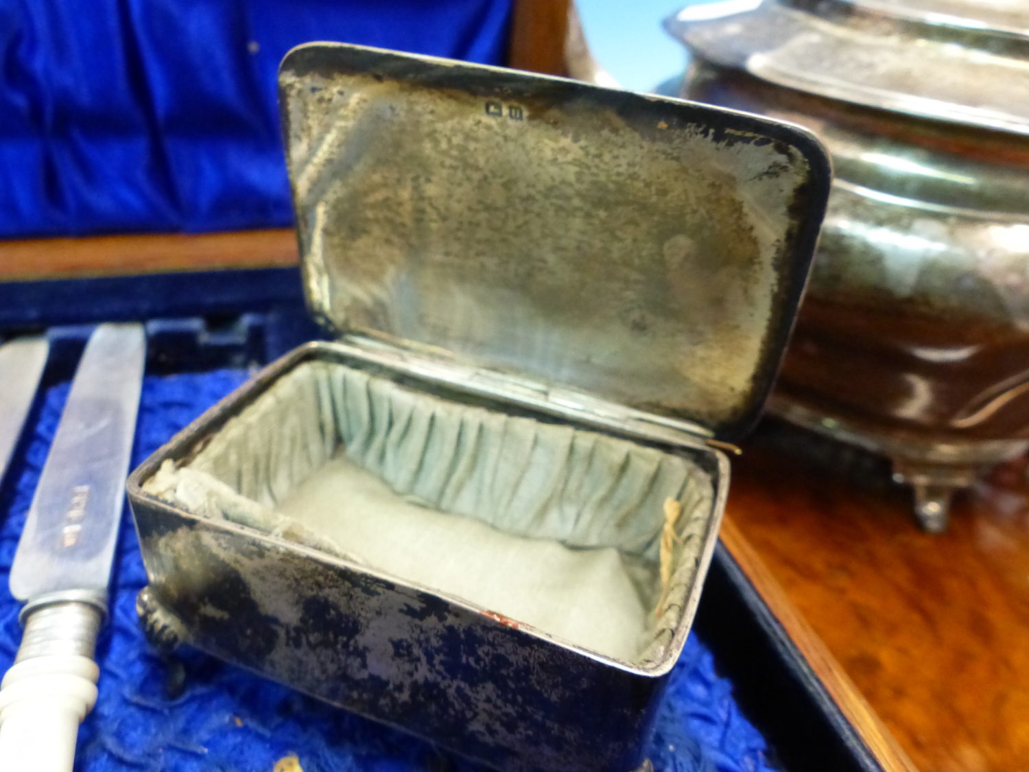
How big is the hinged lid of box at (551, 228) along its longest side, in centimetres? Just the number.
8.6
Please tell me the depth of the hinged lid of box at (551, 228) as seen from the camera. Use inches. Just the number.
6.3
